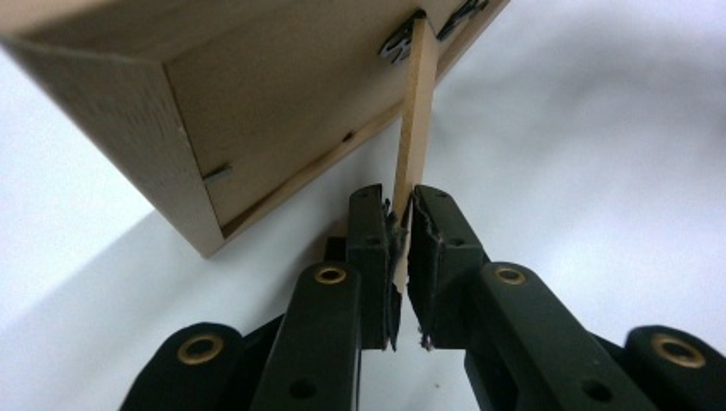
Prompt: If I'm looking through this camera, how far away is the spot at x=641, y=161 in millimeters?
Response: 164 mm

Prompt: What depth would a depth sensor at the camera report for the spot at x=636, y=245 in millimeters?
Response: 143 mm

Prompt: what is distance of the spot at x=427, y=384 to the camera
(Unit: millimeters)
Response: 115 mm

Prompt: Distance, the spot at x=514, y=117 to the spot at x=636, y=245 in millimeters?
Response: 74 mm

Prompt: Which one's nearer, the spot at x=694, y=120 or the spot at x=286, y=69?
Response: the spot at x=286, y=69

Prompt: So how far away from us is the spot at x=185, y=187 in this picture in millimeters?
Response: 84 mm

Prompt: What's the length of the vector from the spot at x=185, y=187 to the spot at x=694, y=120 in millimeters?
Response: 223 mm

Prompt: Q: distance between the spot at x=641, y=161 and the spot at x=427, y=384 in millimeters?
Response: 137 mm

